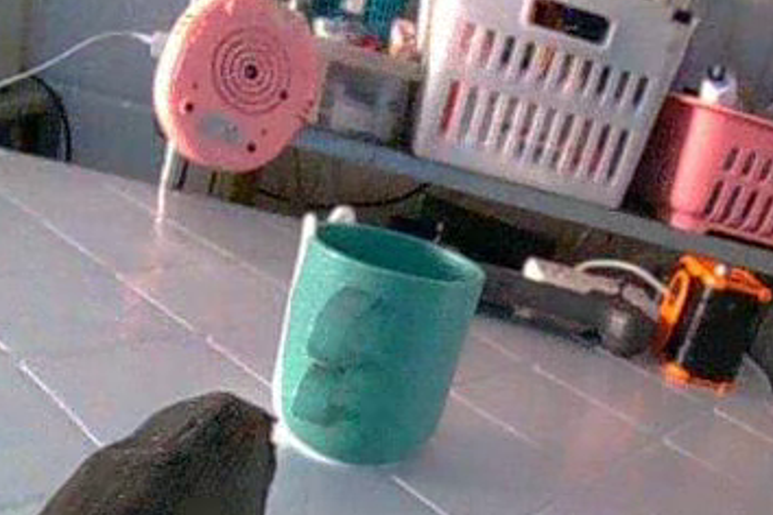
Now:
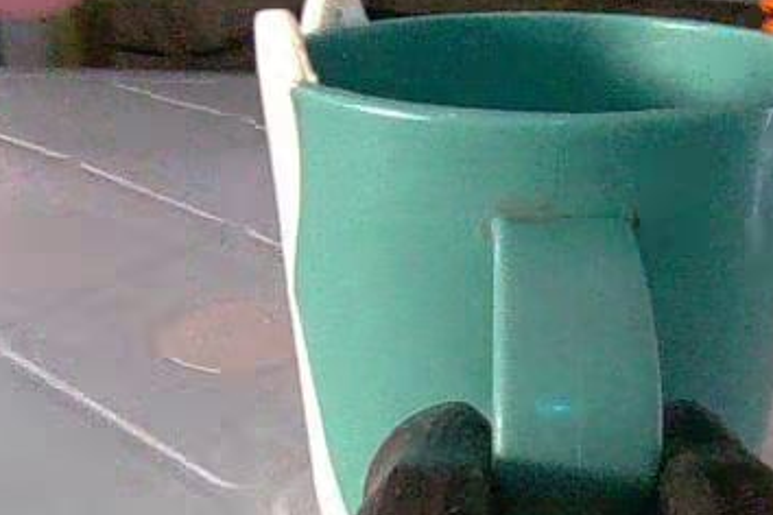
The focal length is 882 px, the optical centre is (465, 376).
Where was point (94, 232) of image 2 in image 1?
[251, 299]
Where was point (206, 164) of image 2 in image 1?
hidden
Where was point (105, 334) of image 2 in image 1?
[256, 345]
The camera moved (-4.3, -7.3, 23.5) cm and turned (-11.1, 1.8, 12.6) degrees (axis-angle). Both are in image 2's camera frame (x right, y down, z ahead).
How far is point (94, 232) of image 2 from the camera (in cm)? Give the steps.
Match in image 1: (251, 299)
Lens distortion: small
With the camera's turn undone = (251, 299) rotated by (11.1, -1.8, -12.6) degrees = (183, 176)
Disparity in x = 183 - 94 = 89 px
Pixels from centre = 183 - 465 = -282 px
Depth = (focal length * move right - pixels from centre * move ahead) / disparity = (882 * (-4.3) - (-282) * 23.5) / 89 = (-3792.6 - (-6627)) / 89 = 2834.4 / 89 = 31.8 cm
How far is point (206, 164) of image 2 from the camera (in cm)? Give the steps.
Match in image 1: hidden, so can't triangulate
Depth by eye ~ 39.9 cm
